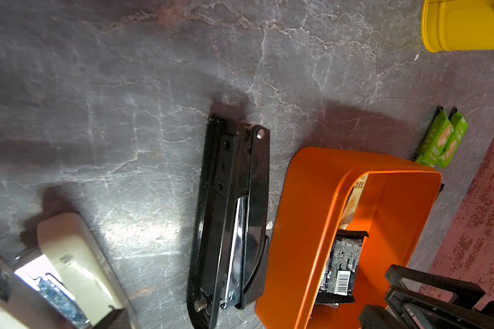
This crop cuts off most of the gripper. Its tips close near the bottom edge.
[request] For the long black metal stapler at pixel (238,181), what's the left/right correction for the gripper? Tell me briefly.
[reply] 0.5 centimeters left or so.
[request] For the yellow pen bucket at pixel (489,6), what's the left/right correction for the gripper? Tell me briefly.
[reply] 20.6 centimeters right or so.
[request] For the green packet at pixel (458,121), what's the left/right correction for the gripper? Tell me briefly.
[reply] 31.6 centimeters right or so.
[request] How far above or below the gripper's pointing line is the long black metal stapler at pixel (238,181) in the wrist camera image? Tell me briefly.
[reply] Moving 1.9 centimeters up aligns it.
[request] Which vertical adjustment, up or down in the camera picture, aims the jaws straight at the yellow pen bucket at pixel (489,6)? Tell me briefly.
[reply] Should be up.
